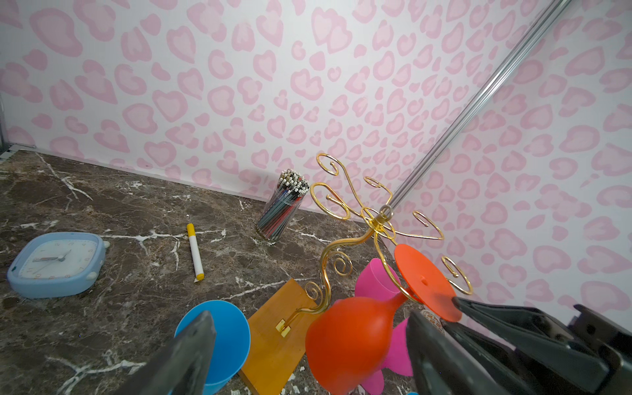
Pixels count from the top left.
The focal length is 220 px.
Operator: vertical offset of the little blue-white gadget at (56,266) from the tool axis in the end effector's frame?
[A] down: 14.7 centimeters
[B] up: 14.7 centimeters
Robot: [A]
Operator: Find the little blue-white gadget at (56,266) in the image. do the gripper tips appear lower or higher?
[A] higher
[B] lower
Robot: [B]
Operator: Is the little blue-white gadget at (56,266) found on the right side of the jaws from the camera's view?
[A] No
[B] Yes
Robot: [A]
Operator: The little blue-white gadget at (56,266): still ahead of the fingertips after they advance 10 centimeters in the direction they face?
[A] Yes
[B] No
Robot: [A]
